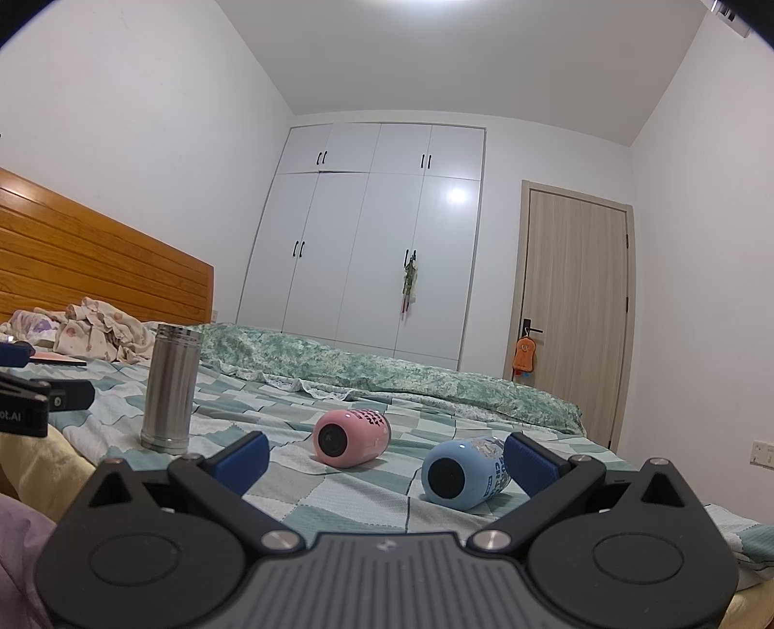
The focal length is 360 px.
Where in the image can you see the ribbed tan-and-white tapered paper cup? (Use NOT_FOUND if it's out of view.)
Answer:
NOT_FOUND
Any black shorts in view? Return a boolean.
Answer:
False
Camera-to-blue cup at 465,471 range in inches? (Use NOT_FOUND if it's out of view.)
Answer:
14.2 inches.
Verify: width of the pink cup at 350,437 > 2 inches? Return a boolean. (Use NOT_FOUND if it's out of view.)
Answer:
True
